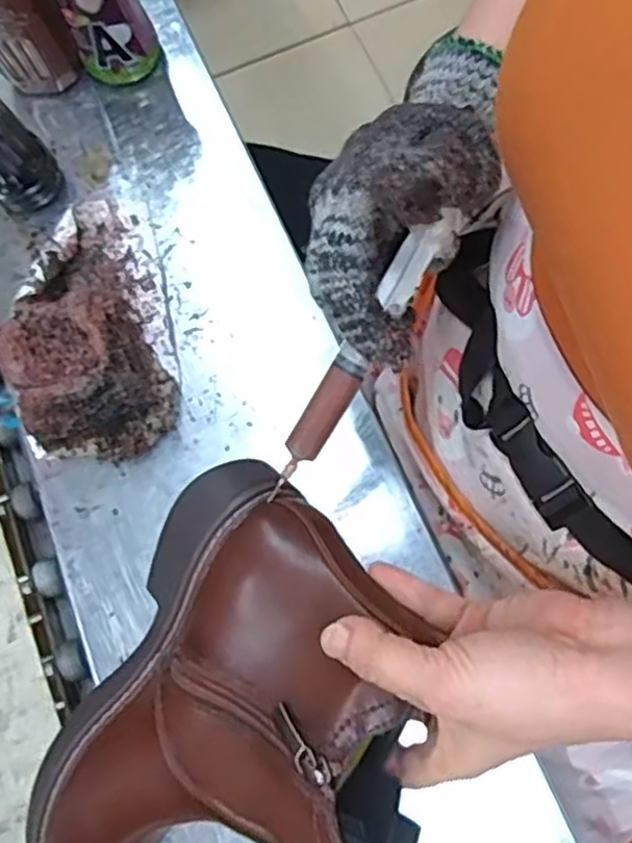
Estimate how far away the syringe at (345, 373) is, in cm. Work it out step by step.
Edges: (443, 212), (278, 488)
Physical size ≈ 15.4 cm
Size in the image = √((443 - 278)² + (488 - 212)²) = 322 px
Focal length ≈ 720 px
Depth = focal length × physical size / size in the image = 720 × 15.4 / 322 = 34.4 cm
